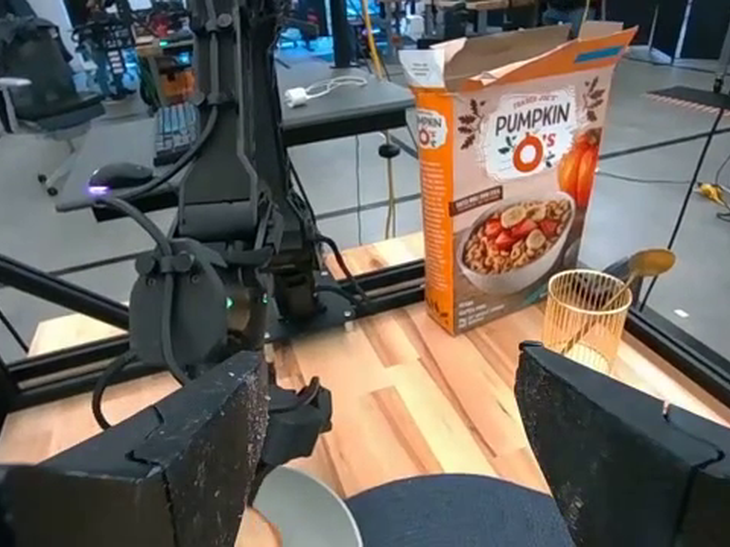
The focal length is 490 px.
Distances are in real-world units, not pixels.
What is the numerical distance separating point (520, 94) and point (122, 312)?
483 mm

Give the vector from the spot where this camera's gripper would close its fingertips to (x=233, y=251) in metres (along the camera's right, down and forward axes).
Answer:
(-0.098, -0.034, 0.228)

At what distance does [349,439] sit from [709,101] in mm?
4642

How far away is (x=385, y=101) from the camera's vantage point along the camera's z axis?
1.05 meters

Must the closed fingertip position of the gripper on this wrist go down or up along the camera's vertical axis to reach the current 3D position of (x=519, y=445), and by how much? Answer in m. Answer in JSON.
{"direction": "down", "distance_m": 0.145}

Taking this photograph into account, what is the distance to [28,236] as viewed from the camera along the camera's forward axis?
276.8cm

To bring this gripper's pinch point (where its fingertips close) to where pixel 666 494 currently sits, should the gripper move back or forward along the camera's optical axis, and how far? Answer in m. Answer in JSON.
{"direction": "back", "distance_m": 0.046}

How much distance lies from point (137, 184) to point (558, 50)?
0.79 m

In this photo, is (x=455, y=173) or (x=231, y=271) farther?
(x=455, y=173)

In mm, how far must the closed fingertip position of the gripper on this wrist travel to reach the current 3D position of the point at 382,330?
524

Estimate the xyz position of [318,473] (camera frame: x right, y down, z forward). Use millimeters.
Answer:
(-44, 187, 459)

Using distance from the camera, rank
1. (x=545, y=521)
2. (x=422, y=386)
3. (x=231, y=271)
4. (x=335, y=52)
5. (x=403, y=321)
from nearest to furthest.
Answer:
(x=231, y=271) → (x=545, y=521) → (x=422, y=386) → (x=403, y=321) → (x=335, y=52)

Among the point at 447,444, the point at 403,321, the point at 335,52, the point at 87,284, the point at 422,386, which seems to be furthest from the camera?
the point at 87,284

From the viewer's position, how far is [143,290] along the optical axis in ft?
0.93

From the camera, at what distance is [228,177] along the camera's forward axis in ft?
1.18

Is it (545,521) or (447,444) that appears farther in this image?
(447,444)

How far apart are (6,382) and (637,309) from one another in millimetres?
744

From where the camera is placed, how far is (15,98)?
314.1 centimetres

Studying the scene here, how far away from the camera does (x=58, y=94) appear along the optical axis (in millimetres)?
3262

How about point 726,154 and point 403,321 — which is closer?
point 403,321

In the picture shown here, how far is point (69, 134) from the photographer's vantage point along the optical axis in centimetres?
338.7

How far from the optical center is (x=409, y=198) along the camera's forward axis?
9.006 ft

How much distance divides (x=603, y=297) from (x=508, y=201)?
0.466 feet

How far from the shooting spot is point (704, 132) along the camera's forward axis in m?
3.49

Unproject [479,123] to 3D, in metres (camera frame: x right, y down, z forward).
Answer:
(0.114, -0.150, 0.496)

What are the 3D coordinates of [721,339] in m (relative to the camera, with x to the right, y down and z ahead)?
(1.265, 0.235, 1.770)

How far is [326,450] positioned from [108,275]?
88.73 inches
